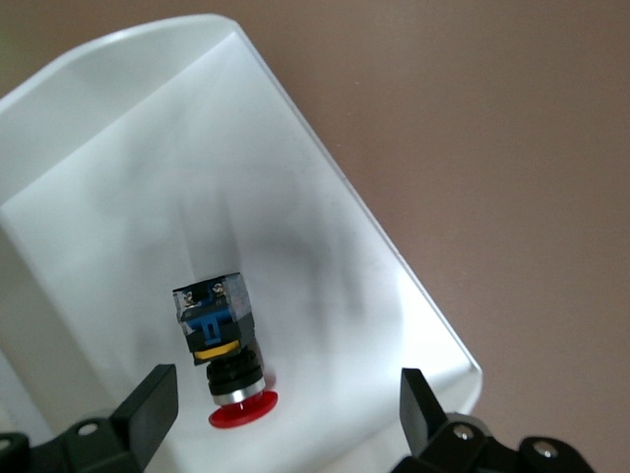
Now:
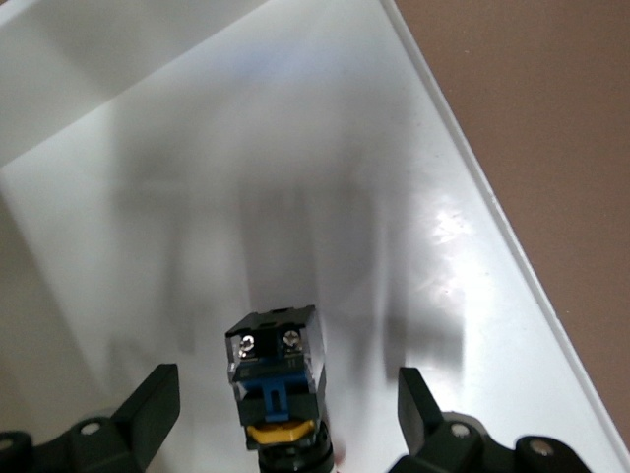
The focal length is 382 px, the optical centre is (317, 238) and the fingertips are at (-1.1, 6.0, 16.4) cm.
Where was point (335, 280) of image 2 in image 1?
[252, 254]
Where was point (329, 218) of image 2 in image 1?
[243, 211]
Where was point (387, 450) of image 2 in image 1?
[312, 377]
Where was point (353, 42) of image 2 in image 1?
[244, 94]
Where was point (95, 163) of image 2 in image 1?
[73, 193]
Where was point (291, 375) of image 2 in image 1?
[219, 311]
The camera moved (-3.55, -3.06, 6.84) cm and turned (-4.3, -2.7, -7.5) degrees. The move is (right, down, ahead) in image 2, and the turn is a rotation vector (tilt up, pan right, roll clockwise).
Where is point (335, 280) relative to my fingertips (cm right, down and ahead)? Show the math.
Match in image 1: (252, 254)
Lens distortion: small
With the camera's turn undone = (252, 254) rotated by (4.3, 2.7, 7.5) degrees = (271, 218)
Disparity in x = 271 − 335 = -64 px
Pixels from centre = 271 − 317 = -46 px
Depth = (focal length × move right − pixels from centre × move ahead) / disparity = (382 × (-3.55) − (-46) × 6.84) / (-64) = (-1356.1 − (-314.64)) / (-64) = -1041.46 / (-64) = 16.3 cm
Right of the camera = (x − centre x) × depth / focal length = (335 − 317) × 16.3 / 382 = 0.8 cm
Down from the camera = (y − centre y) × depth / focal length = (280 − 238) × 16.3 / 382 = 1.8 cm
Offset = (right, down, depth) − fingertips = (0.8, 1.8, 16.3) − (-1.1, 6.0, 16.4) = (1.9, -4.2, -0.1) cm
Is that point where the fingertips would close? no
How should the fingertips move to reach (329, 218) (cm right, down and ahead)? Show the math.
Match in image 1: (243, 211)
Lens distortion: small
With the camera's turn undone = (243, 211) rotated by (4.3, 2.7, 7.5) degrees = (267, 174)
Disparity in x = 267 − 329 = -62 px
Pixels from centre = 267 − 317 = -50 px
Depth = (focal length × move right − pixels from centre × move ahead) / disparity = (382 × (-3.55) − (-50) × 6.84) / (-62) = (-1356.1 − (-342)) / (-62) = -1014.1 / (-62) = 16.4 cm
Right of the camera = (x − centre x) × depth / focal length = (329 − 317) × 16.4 / 382 = 0.5 cm
Down from the camera = (y − centre y) × depth / focal length = (218 − 238) × 16.4 / 382 = -0.9 cm
Offset = (right, down, depth) − fingertips = (0.5, -0.9, 16.4) − (-1.1, 6.0, 16.4) = (1.6, -6.9, 0.0) cm
Is that point where the fingertips would close? no
